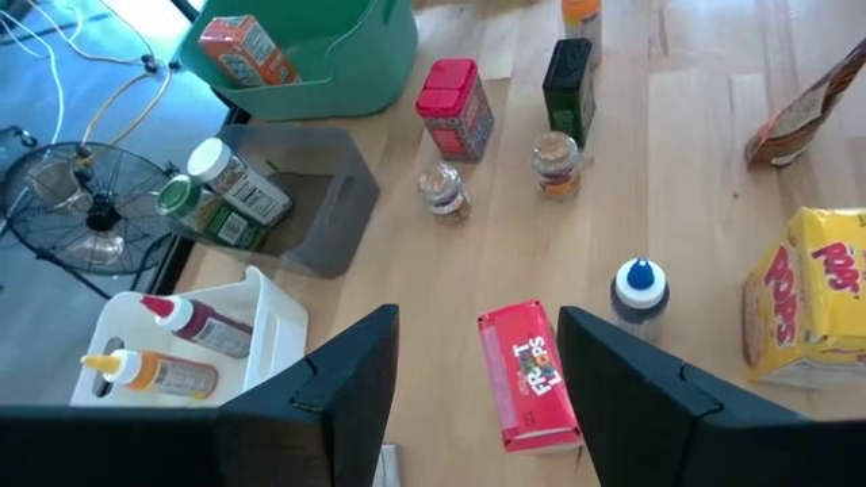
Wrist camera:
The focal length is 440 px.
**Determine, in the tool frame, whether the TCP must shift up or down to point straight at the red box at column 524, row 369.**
Down.

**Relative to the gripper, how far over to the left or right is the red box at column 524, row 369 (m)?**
0.035 meters to the right.

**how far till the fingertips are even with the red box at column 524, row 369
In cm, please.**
Around 9.6 centimeters.

